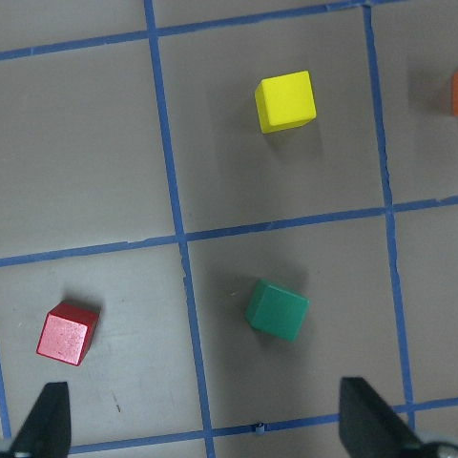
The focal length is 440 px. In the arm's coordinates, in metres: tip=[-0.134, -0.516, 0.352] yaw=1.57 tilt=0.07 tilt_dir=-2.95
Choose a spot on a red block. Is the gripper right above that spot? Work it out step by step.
Red block: at (70, 324)
Going straight down, the gripper lands at: (183, 264)
Error right in the picture ≈ -0.123 m
Error up in the picture ≈ -0.057 m
Picture right, in the arm's axes = (cos(yaw), sin(yaw)) = (cos(1.57), sin(1.57)) = (0.001, 1.000)
Picture up, in the arm's axes = (-sin(yaw), cos(yaw)) = (-1.000, 0.001)
Move = error right × picture right + error up × picture up = -0.123 × (0.001, 1.000) + (-0.057) × (-1.000, 0.001) = (0.057, -0.123) m
New position = tip + move = (-0.134, -0.516) + (0.057, -0.123) = (-0.077, -0.639) m
Length of the move = √(0.057² + (-0.123)²) = 0.136 m
Lined up (within 0.02 m)? 0.136 ≥ 0.02, so no
